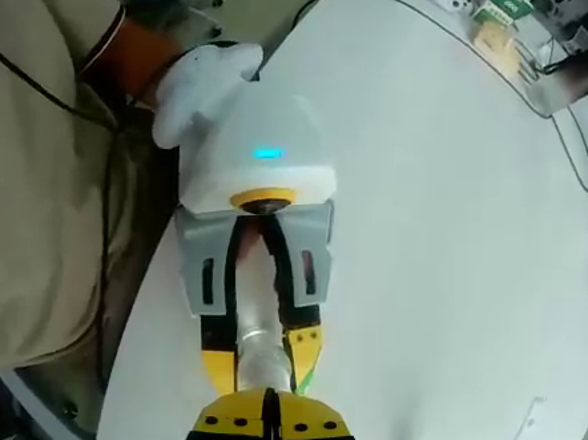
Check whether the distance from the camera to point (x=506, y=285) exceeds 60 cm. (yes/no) No.
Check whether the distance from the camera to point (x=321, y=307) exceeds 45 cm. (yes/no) No.
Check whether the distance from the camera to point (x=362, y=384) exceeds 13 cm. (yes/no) Yes.
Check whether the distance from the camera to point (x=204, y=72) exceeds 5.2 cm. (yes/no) Yes.
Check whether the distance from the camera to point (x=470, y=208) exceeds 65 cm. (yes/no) No.
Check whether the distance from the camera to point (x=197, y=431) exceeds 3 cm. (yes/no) Yes.
